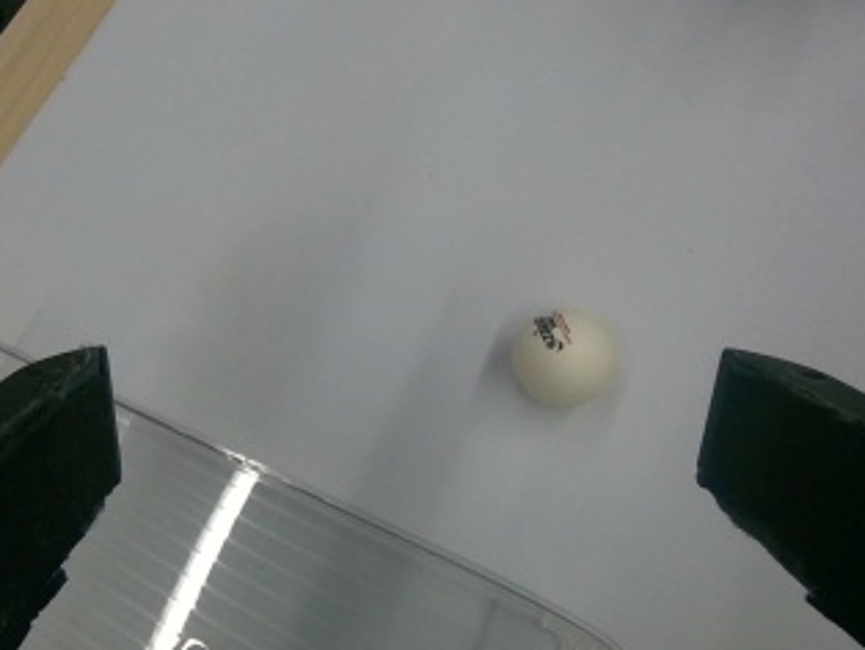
1. Am I right that the white ball at [563, 348] is wider than 6.3 cm?
No.
